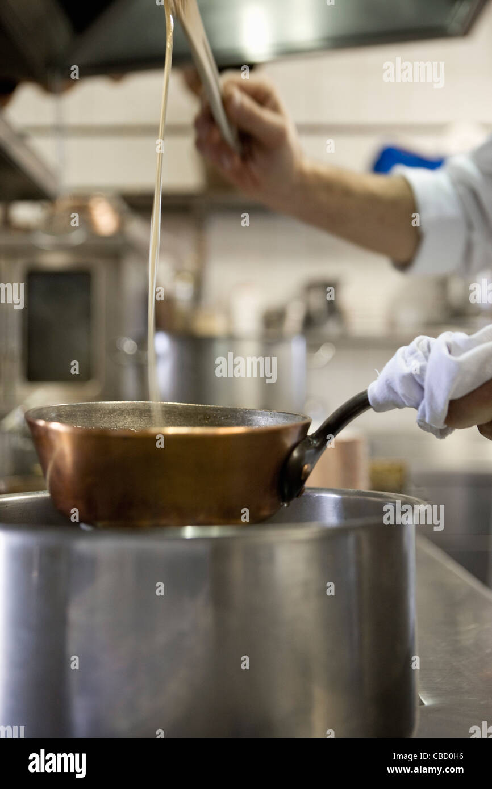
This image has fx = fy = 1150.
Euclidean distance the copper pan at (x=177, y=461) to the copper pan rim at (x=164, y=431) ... 2.3 centimetres.
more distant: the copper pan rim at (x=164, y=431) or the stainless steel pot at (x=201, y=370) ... The stainless steel pot.
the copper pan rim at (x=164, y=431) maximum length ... 19.8 centimetres.
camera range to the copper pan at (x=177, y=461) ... 79.8 centimetres.
